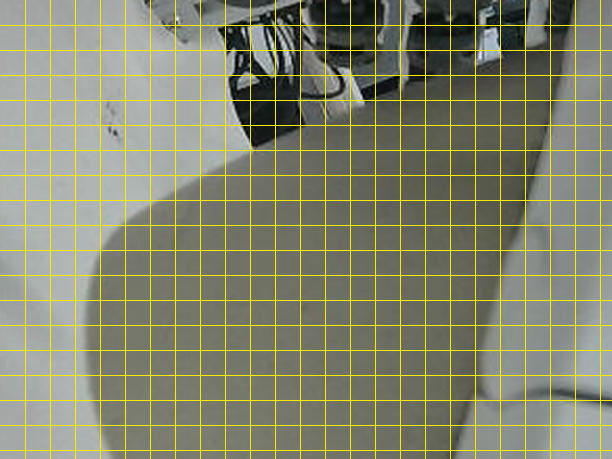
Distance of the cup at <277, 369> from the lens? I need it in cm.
11.7 centimeters

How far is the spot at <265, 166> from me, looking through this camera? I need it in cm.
12.8 centimeters

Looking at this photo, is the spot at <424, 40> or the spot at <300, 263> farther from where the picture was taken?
the spot at <424, 40>

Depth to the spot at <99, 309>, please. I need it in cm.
13.5 centimeters

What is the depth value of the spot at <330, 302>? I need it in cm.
11.4 centimeters

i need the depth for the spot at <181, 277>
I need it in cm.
12.6 centimeters

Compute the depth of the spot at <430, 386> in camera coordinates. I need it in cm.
10.9 centimeters

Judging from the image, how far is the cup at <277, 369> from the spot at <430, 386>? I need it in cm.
1.9 centimeters

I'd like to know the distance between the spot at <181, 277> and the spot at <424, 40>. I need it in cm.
6.3 centimeters

